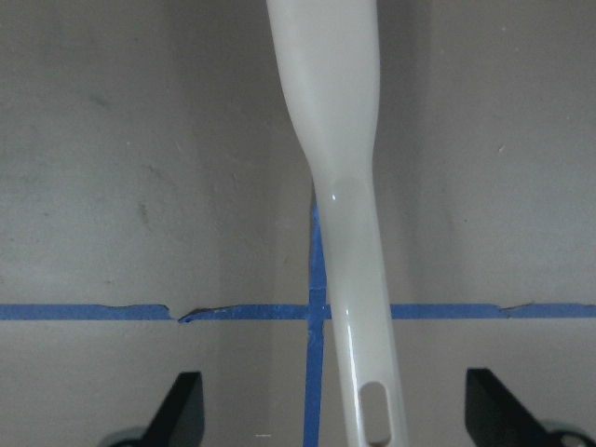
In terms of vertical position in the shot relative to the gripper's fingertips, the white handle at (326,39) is further up.
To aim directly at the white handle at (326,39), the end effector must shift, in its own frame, up.
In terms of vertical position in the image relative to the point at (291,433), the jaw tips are further up.
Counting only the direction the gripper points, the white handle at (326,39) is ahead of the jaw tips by 1.0 centimetres.
